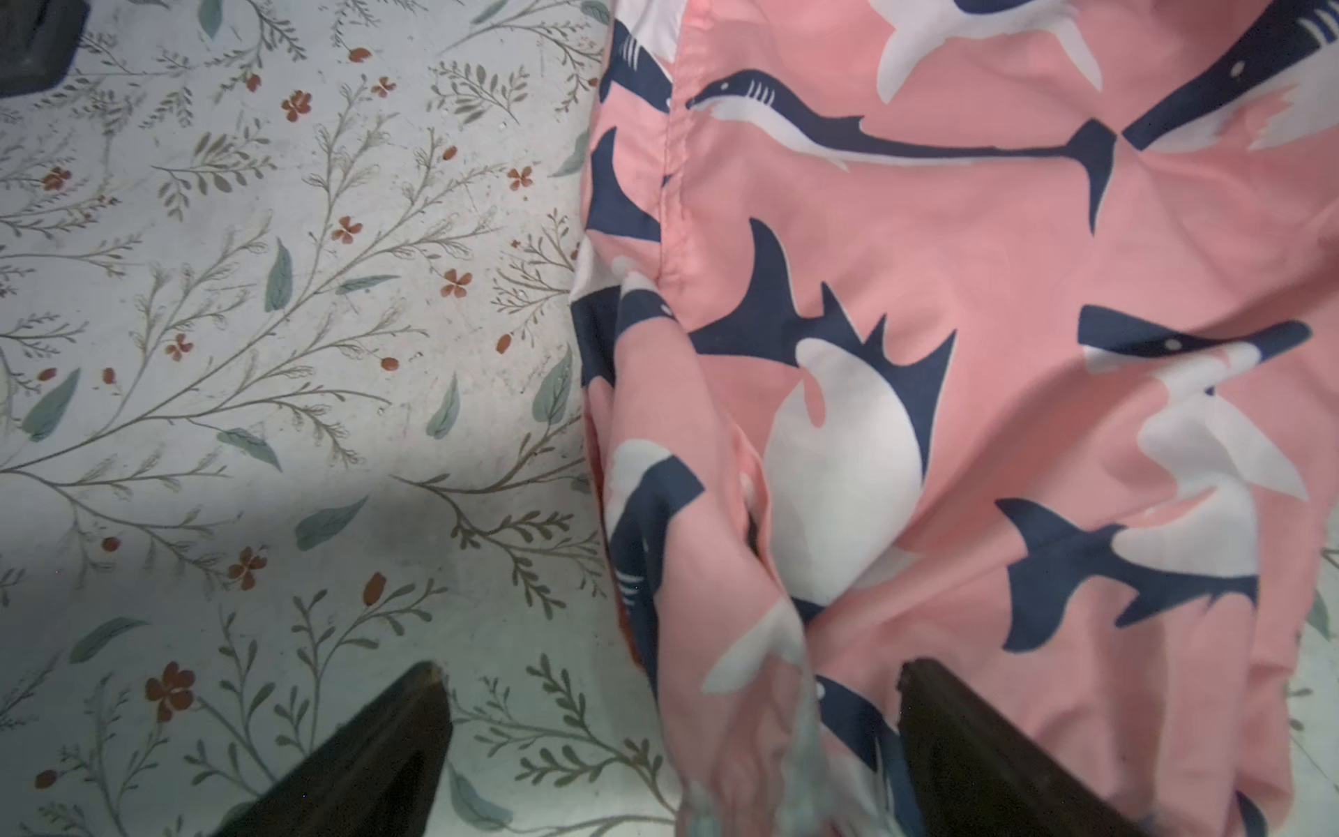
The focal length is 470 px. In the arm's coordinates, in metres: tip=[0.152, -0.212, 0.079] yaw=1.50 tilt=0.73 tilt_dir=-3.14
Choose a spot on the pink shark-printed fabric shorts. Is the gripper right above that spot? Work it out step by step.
Pink shark-printed fabric shorts: at (955, 294)
Where the gripper would land: (669, 681)
Offset right in the image ≈ 0.080 m
Offset up in the image ≈ 0.090 m
Image right, in the arm's axes = (cos(yaw), sin(yaw)) = (cos(1.50), sin(1.50)) = (0.071, 0.997)
Image up, in the arm's axes = (-sin(yaw), cos(yaw)) = (-0.997, 0.071)
Move = offset right × image right + offset up × image up = 0.080 × (0.071, 0.997) + 0.090 × (-0.997, 0.071) = (-0.084, 0.086) m
Target = tip + move = (0.152, -0.212) + (-0.084, 0.086) = (0.068, -0.126) m
Length of the move = √((-0.084)² + 0.086²) = 0.120 m
Lined up (within 0.02 m)? 0.120 ≥ 0.02, so no
